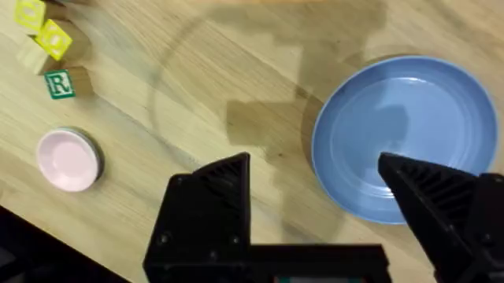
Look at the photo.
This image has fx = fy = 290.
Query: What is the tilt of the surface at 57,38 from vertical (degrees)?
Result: 86
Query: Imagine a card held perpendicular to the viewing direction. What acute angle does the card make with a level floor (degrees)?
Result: 17
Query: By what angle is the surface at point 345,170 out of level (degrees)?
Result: 4
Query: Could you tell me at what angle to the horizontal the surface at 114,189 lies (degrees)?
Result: 0
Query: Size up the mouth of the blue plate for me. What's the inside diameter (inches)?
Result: 6.7
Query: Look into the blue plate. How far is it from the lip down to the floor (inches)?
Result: 0.7
